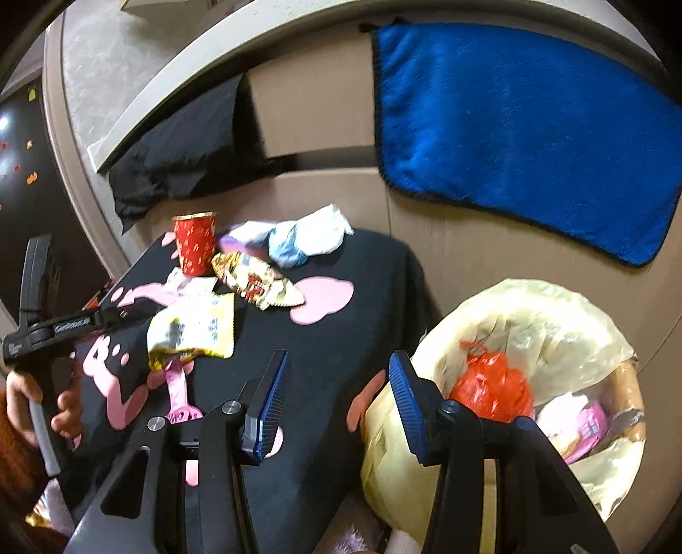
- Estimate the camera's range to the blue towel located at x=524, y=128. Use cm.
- 15.6 centimetres
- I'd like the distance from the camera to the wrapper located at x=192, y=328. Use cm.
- 23.3 centimetres
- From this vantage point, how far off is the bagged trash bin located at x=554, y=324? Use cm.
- 18.1 centimetres
